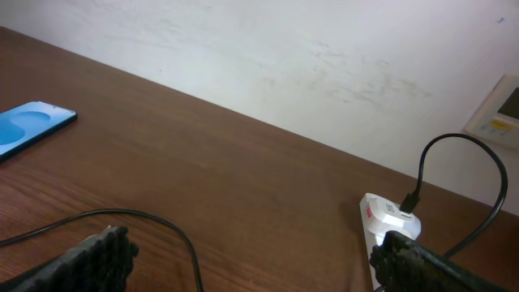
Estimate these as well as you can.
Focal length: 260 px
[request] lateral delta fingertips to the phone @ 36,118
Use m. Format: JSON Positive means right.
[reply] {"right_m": -0.328}
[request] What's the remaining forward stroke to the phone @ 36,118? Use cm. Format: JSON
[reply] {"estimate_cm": 29.3}
